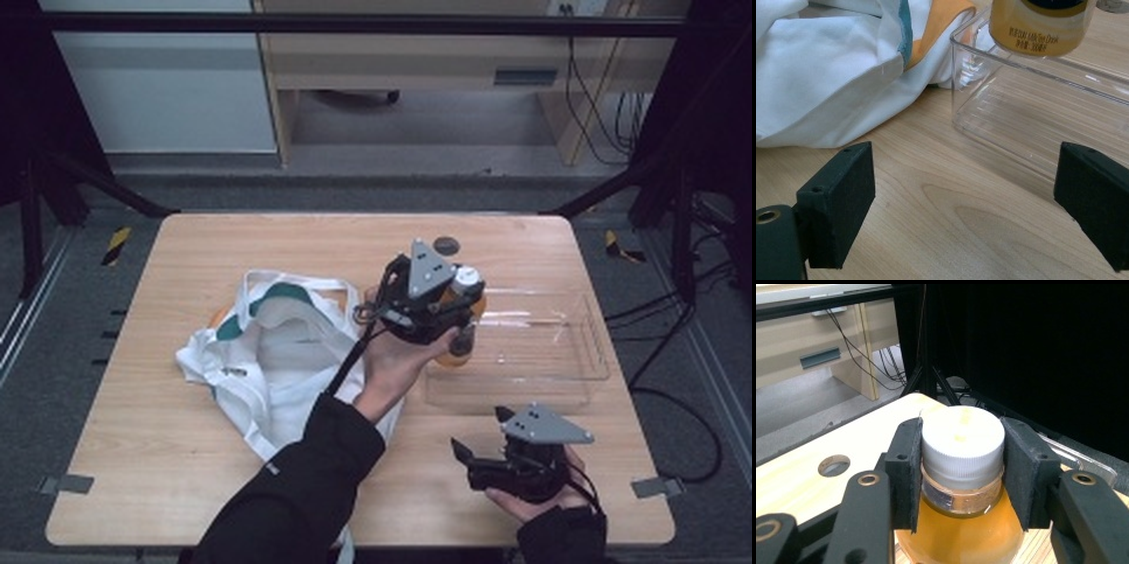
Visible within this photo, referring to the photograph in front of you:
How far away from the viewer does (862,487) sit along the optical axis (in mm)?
66

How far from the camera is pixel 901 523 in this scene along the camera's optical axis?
0.078 metres

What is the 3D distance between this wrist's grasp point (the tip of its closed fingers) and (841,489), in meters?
0.300

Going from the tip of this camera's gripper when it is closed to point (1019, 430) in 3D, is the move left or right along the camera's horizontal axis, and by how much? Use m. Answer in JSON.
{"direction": "right", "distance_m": 0.022}

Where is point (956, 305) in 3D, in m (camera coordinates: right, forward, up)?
(0.069, 1.320, 0.618)

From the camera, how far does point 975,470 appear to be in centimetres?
8.4

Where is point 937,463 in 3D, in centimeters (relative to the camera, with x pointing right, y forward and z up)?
(-0.2, 8.6, -1.3)

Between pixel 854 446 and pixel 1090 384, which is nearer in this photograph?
pixel 854 446

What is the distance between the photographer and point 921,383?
4.851ft

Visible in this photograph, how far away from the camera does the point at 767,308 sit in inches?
32.77

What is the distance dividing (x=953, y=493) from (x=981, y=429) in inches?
1.00

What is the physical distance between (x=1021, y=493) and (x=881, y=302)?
158.4 centimetres

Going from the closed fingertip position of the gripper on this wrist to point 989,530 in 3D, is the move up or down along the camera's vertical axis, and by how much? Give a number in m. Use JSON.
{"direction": "down", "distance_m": 0.030}

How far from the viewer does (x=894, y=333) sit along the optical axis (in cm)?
159.1

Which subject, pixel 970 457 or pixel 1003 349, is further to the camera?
pixel 1003 349

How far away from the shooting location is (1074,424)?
1.168 m

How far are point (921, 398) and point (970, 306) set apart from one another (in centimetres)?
92.3

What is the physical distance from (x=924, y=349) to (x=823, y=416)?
2.460ft

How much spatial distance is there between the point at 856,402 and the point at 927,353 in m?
0.615

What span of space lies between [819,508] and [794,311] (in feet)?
2.776

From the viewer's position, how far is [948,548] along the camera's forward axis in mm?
89

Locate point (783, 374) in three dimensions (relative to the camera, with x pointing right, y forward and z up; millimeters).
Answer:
(-799, 1241, 249)

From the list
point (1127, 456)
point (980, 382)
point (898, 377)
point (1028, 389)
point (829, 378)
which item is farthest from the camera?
point (829, 378)

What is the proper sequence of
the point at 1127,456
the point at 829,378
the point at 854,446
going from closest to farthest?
the point at 854,446 < the point at 1127,456 < the point at 829,378

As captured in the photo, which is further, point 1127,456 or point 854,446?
point 1127,456

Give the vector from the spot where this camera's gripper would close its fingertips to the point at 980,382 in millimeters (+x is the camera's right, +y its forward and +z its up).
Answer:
(210, 1354, 246)

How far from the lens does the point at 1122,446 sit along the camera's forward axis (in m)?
1.063
